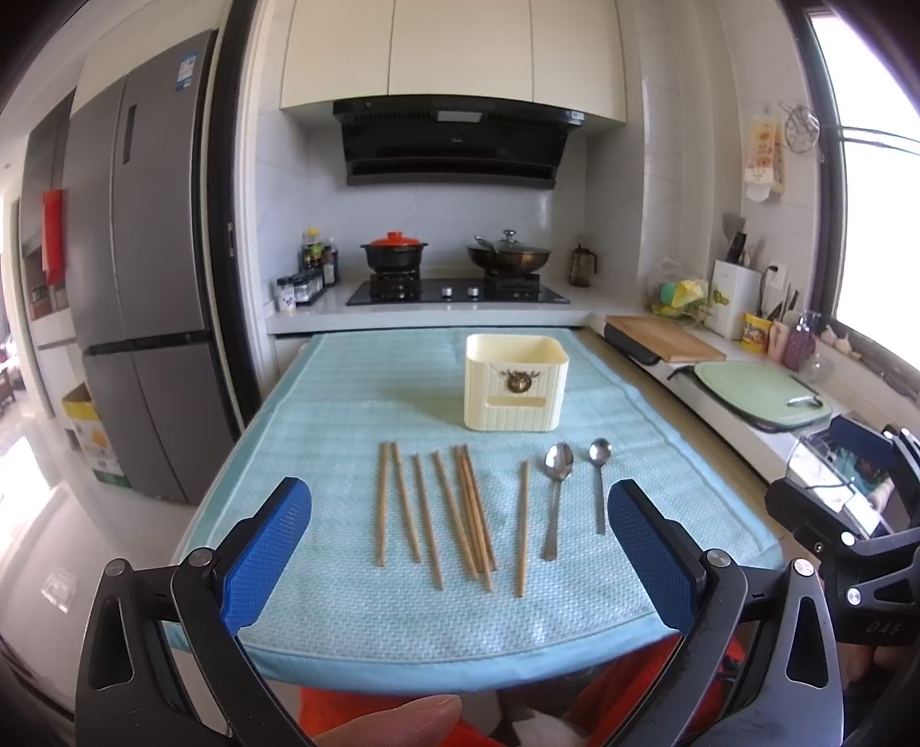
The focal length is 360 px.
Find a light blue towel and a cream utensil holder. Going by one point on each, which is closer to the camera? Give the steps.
Light blue towel: pixel (340, 623), depth ≈ 26.7 cm
Cream utensil holder: pixel (516, 374), depth ≈ 52.9 cm
Comparison: 26.7 < 52.9
Closer to the camera: light blue towel
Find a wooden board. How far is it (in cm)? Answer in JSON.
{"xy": [656, 333], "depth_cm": 83.7}
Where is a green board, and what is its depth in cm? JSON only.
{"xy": [758, 390], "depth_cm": 54.9}
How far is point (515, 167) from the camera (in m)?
1.27
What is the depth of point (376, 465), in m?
0.50
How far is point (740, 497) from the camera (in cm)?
39.7
